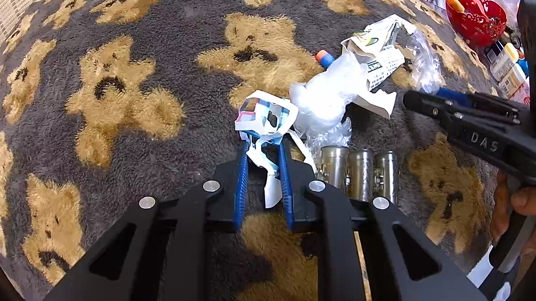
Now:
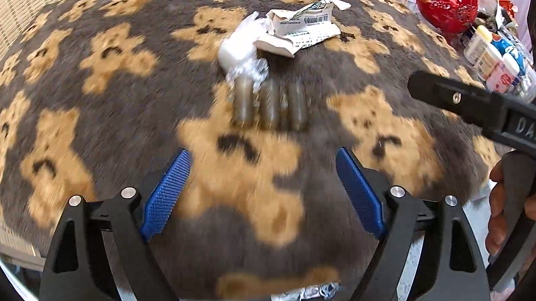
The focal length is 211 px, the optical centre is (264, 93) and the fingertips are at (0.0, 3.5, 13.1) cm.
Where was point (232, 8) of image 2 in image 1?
[274, 17]
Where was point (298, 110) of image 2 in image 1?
[390, 188]
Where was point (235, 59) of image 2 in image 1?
[322, 124]
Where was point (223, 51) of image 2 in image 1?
[306, 112]
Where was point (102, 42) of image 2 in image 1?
[95, 67]
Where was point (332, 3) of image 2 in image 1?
[402, 26]
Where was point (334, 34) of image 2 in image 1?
[400, 63]
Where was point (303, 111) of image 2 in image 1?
[394, 187]
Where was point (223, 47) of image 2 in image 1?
[303, 103]
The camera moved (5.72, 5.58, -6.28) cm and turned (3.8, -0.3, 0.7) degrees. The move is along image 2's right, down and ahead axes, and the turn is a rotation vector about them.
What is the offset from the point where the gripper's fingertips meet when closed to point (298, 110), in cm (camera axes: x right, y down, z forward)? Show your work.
In image 1: (390, 188)
Lens distortion: too large to triangulate
Depth ≈ 16.8 cm
Right of the camera = (x - centre x) · depth / focal length = (298 - 264) · 16.8 / 211 = 2.7 cm
Down from the camera = (y - centre y) · depth / focal length = (110 - 93) · 16.8 / 211 = 1.4 cm
Offset = (right, down, depth) - fingertips = (2.7, 1.4, 16.8) - (0.0, 3.5, 13.1) = (2.7, -2.1, 3.7) cm
Is that point where the fingertips would close? no
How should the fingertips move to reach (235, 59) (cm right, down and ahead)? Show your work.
In image 1: (322, 124)
Lens distortion: small
Corrected for the turn = (322, 124) rotated by (-3.8, 0.3, -0.7) degrees = (324, 138)
Shift in x = 324 - 235 = 89 px
Pixels from centre = 324 - 264 = 60 px
Depth = (focal length · move right - pixels from centre · move ahead) / shift = (211 · 5.72 - 60 · (-6.28)) / 89 = (1206.92 - (-376.8)) / 89 = 1583.72 / 89 = 17.8 cm
Right of the camera = (x - centre x) · depth / focal length = (235 - 264) · 17.8 / 211 = -2.4 cm
Down from the camera = (y - centre y) · depth / focal length = (59 - 93) · 17.8 / 211 = -2.9 cm
Offset = (right, down, depth) - fingertips = (-2.4, -2.9, 17.8) - (0.0, 3.5, 13.1) = (-2.4, -6.4, 4.7) cm
Is that point where the fingertips would close? no
